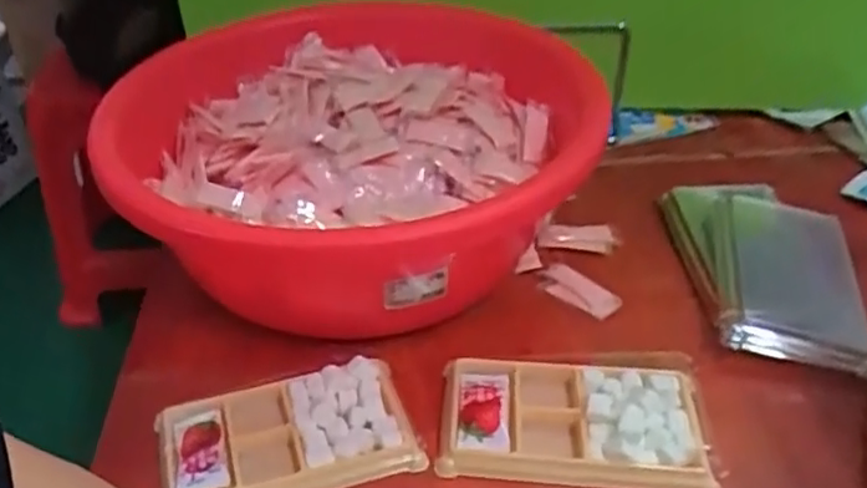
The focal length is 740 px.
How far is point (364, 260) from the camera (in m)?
0.443
